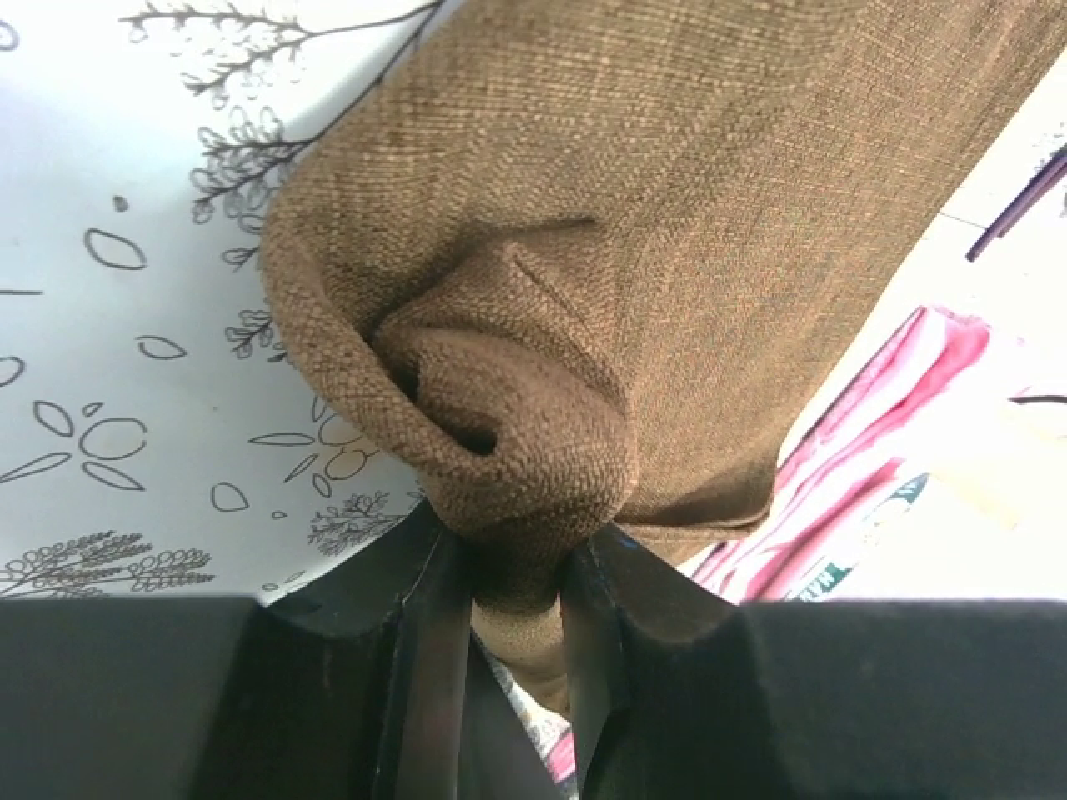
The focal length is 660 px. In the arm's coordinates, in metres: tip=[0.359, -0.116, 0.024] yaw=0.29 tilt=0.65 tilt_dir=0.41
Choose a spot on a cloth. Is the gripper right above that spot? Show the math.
Cloth: at (576, 265)
Spot straight below the gripper: (495, 464)
Offset right in the image ≈ 0.013 m
Offset up in the image ≈ 0.055 m
Image right, in the arm's axes = (cos(yaw), sin(yaw)) = (cos(0.29), sin(0.29)) = (0.958, 0.286)
Image up, in the arm's axes = (-sin(yaw), cos(yaw)) = (-0.286, 0.958)
Move = offset right * image right + offset up * image up = 0.013 * (0.958, 0.286) + 0.055 * (-0.286, 0.958) = (-0.003, 0.056) m
New position = tip + move = (0.359, -0.116) + (-0.003, 0.056) = (0.356, -0.060) m
Distance to move = sqrt((-0.003)^2 + 0.056^2) = 0.056 m
Lined up (within 0.02 m)? 0.056 >= 0.02, so no
